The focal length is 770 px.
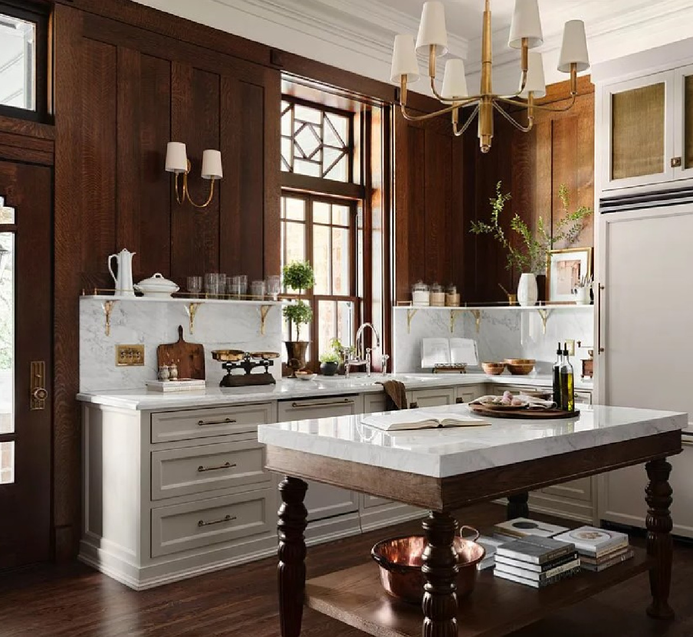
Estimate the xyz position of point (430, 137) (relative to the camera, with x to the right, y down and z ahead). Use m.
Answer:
(0.69, -1.49, 6.39)

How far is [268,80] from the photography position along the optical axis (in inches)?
207

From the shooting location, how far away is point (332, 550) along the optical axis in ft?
14.7

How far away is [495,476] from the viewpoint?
2480 millimetres

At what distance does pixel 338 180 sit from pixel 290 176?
62 centimetres

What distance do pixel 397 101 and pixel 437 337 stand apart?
193 centimetres

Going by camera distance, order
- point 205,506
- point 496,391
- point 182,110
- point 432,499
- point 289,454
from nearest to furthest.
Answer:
point 432,499 < point 289,454 < point 205,506 < point 182,110 < point 496,391

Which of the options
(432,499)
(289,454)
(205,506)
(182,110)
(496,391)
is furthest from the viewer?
(496,391)

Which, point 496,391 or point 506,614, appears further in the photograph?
point 496,391

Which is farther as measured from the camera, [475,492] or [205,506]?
[205,506]

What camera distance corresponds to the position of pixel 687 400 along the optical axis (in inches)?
179

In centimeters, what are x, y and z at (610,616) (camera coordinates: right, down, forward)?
(121, 136, 354)

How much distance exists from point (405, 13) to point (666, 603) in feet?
14.3

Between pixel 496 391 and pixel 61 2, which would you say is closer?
pixel 61 2

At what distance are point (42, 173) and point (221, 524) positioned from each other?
7.08 feet

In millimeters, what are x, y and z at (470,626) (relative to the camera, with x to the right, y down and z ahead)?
(418, 1041, 2615)

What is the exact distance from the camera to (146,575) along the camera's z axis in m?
3.83

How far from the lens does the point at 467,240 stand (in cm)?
665

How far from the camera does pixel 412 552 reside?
10.3ft

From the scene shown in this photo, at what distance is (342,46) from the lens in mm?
5727

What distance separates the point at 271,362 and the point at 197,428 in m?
1.05

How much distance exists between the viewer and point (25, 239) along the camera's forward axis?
420 cm

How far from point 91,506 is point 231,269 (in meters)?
1.70
